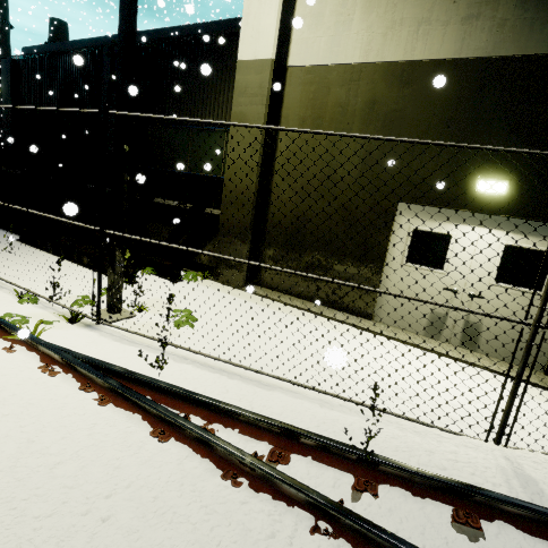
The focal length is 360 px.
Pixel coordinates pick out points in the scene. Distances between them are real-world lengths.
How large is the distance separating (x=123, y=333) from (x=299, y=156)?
17.0 ft

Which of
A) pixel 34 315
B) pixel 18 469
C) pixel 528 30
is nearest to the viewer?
pixel 18 469

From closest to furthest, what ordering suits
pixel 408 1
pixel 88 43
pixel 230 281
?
pixel 408 1 < pixel 230 281 < pixel 88 43

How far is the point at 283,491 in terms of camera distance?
8.82ft

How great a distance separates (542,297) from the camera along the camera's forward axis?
11.5 feet

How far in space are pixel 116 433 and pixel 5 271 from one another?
20.5 feet

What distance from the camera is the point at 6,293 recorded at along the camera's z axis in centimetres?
599

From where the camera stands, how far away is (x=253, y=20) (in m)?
7.72

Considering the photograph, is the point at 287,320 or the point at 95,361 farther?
the point at 287,320

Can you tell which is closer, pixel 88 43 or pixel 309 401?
pixel 309 401

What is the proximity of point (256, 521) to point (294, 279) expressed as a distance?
245 inches

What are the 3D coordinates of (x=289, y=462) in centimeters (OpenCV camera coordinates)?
(13, 158, 302)

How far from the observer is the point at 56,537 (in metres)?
2.18

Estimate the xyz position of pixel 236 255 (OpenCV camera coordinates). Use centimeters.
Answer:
(-91, -43, 866)

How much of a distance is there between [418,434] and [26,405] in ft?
12.7

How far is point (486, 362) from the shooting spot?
6.30 meters

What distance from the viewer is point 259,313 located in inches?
288

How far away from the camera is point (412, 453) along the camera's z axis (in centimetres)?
342

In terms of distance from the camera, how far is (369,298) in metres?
7.57

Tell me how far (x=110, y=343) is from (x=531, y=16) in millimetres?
7995

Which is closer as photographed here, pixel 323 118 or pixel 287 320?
pixel 287 320

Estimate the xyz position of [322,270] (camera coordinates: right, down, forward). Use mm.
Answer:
(1072, -78, 8067)

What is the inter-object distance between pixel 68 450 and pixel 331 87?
7.54 m
